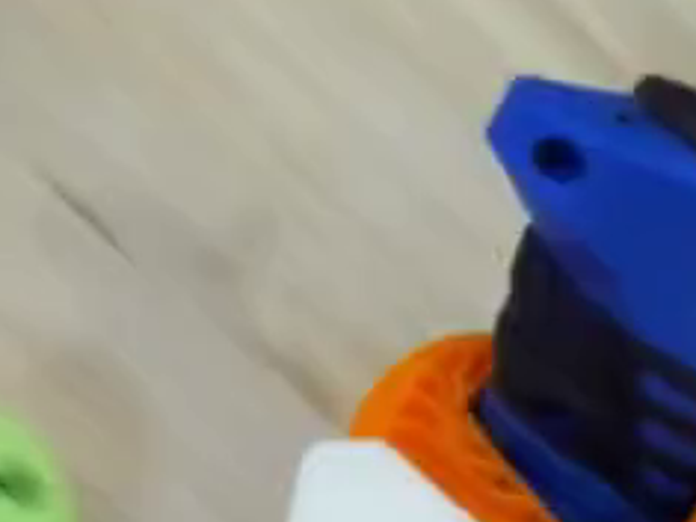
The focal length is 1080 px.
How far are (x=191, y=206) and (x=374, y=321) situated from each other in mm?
70

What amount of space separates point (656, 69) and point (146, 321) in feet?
0.864

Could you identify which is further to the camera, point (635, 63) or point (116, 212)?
point (635, 63)

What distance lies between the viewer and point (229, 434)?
1.125 feet

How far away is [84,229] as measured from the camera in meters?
0.361

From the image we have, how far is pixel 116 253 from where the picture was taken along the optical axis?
0.360 metres

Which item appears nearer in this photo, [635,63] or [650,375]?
[650,375]

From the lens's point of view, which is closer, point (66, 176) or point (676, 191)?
point (676, 191)

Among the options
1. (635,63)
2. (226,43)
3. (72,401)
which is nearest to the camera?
(72,401)

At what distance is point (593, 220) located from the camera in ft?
0.520

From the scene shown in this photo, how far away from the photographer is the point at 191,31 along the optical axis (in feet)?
1.353

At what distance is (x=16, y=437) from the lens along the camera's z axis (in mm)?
304

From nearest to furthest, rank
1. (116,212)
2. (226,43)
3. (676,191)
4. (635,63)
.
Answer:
(676,191)
(116,212)
(226,43)
(635,63)

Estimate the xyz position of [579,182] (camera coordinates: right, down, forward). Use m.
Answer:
(0.034, -0.012, 0.159)

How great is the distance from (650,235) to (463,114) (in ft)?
0.937

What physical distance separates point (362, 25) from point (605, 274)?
299 millimetres

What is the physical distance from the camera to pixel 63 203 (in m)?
0.363

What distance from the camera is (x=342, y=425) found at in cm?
35.5

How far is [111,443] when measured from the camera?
13.01 inches

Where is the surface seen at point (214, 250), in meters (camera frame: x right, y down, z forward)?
(-0.041, -0.003, 0.371)

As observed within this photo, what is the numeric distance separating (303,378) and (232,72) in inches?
4.69

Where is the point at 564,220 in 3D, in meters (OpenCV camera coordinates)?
(0.032, -0.006, 0.161)

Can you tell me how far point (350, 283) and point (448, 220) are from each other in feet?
0.164
